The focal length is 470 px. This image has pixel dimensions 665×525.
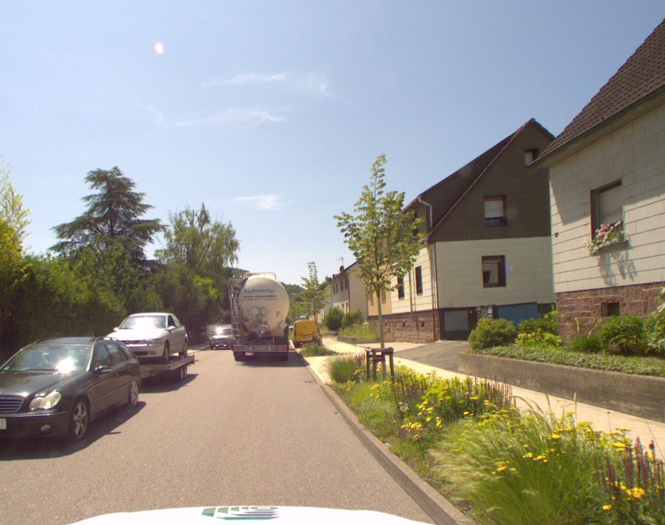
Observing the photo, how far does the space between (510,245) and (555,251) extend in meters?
9.95

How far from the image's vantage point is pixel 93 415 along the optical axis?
6.11m

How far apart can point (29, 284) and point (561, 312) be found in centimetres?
1480

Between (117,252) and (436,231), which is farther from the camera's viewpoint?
(117,252)

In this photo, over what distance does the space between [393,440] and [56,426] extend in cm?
441

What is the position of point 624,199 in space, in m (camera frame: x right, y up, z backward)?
(6.17, 1.24, -12.18)

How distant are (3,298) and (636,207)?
1541cm

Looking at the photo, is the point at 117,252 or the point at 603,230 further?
the point at 117,252

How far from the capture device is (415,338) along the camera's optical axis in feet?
89.9

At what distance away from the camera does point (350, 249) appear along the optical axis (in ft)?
33.1

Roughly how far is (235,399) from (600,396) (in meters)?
6.34

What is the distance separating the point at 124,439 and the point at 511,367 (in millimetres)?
8337

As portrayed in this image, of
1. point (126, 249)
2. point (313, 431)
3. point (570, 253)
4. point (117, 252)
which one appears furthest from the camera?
point (126, 249)

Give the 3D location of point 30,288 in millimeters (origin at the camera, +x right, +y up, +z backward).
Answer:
(-8471, -614, -11733)

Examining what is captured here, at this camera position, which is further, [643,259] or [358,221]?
[643,259]

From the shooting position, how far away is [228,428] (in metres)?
6.73

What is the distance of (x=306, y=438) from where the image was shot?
6.33m

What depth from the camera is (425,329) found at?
2571cm

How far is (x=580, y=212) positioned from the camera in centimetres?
1362

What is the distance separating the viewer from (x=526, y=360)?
1044 centimetres

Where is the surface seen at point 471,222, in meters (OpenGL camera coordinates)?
(6.12, 1.72, -24.20)

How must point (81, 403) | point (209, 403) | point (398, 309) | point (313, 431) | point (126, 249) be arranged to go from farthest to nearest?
1. point (126, 249)
2. point (398, 309)
3. point (209, 403)
4. point (313, 431)
5. point (81, 403)

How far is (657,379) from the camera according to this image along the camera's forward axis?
7.11 metres
